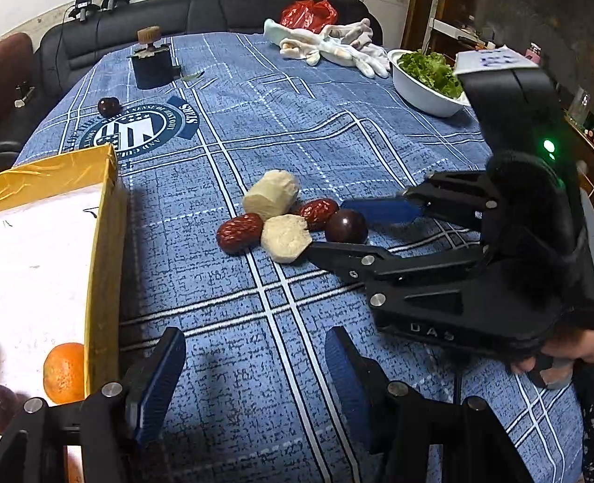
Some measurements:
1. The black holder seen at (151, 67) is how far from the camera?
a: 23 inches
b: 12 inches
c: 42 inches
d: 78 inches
b
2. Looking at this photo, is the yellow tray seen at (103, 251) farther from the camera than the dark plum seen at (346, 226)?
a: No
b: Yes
a
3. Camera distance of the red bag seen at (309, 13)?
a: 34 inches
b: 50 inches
a
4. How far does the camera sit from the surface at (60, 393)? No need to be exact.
3 inches
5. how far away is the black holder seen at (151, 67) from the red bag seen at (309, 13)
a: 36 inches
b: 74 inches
a
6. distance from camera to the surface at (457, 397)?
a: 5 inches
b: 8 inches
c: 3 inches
a
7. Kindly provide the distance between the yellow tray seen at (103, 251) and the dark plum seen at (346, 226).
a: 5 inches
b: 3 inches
a
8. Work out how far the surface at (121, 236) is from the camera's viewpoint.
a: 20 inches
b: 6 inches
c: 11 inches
b
